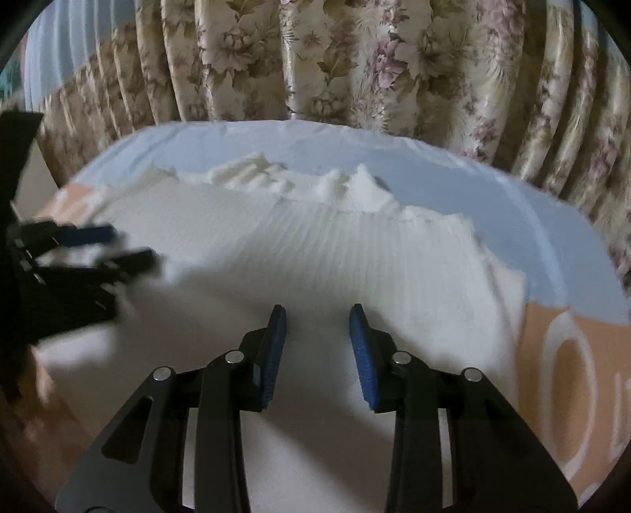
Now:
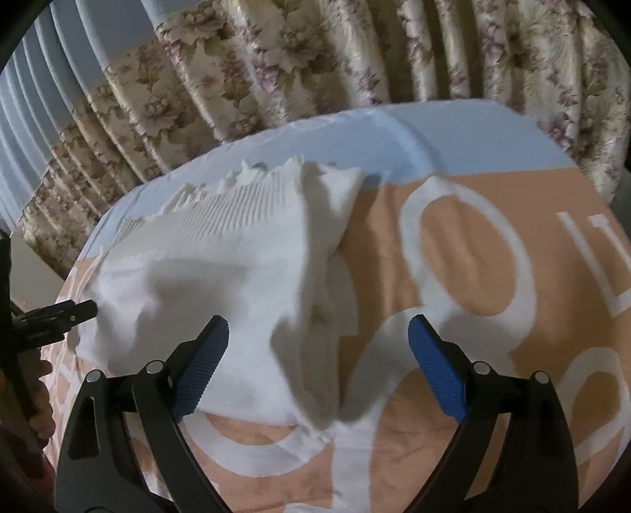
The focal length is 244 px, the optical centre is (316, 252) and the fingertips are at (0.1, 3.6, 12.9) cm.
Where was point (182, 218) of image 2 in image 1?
[260, 212]
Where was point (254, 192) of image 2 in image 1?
[389, 230]
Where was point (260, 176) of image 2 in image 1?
[393, 208]
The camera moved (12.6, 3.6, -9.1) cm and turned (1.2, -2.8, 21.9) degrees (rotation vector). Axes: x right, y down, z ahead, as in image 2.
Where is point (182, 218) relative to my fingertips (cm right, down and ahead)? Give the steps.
Match in image 1: (260, 212)
Lens distortion: too large to triangulate
Depth ≈ 29.0 cm
Right of the camera ≈ -18.0 cm
Down from the camera ≈ -4.6 cm
Offset = (right, down, depth) - fingertips = (-18.0, -4.6, 29.0) - (0.1, 3.6, 12.9) = (-18.1, -8.2, 16.1) cm
Between the fingers? no
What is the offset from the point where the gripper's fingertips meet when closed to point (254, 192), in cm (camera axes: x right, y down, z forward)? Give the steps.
Match in image 1: (389, 230)
Lens distortion: small
Without the rotation = (389, 230) rotated by (-1.2, 2.8, -21.9) degrees = (389, 207)
Disparity in x = 389 - 254 = 135 px
Pixels from centre = 389 - 316 = 73 px
Depth = (focal length · move right - pixels from centre · move ahead) / disparity = (244 · 12.6 - 73 · (-9.1)) / 135 = (3074.4 - (-664.3)) / 135 = 3738.7 / 135 = 27.7 cm
Right of the camera ≈ -7.3 cm
Down from the camera ≈ -7.1 cm
Offset = (right, down, depth) - fingertips = (-7.3, -7.1, 27.7) - (0.1, 3.6, 12.9) = (-7.4, -10.7, 14.8) cm
Between the fingers? no
